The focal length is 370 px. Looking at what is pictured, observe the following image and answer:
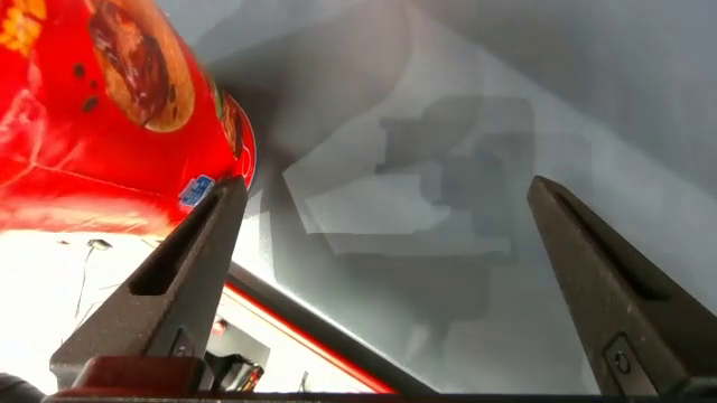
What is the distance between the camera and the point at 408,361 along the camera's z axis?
15.3cm

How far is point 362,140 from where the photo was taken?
160 mm

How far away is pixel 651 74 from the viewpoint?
0.174 m

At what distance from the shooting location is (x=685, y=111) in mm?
173

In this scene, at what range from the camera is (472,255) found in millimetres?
158

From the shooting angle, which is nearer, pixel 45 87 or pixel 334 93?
pixel 45 87

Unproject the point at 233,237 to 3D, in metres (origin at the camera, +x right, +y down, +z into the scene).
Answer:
(-0.040, 0.011, 0.117)

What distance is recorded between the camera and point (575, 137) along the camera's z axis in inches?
6.61

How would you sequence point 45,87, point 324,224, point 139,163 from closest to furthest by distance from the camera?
1. point 45,87
2. point 139,163
3. point 324,224

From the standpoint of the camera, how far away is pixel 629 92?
17.2 centimetres

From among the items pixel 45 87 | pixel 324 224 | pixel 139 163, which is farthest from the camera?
pixel 324 224

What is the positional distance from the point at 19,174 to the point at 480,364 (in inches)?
6.28

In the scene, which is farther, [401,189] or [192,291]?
[401,189]

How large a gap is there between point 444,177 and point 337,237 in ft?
0.176

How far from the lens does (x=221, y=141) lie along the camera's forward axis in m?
0.122

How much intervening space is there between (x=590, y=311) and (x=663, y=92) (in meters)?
0.144

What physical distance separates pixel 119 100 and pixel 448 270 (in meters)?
0.130

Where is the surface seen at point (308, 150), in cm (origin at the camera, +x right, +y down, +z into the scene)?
(-2.1, -2.3, 15.8)

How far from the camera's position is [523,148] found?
165 millimetres

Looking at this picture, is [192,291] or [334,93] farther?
[334,93]

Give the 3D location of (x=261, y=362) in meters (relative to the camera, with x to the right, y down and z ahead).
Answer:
(-0.041, 0.068, 0.156)

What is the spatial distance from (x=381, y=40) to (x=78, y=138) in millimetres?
132

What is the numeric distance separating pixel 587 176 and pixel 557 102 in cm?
3.7
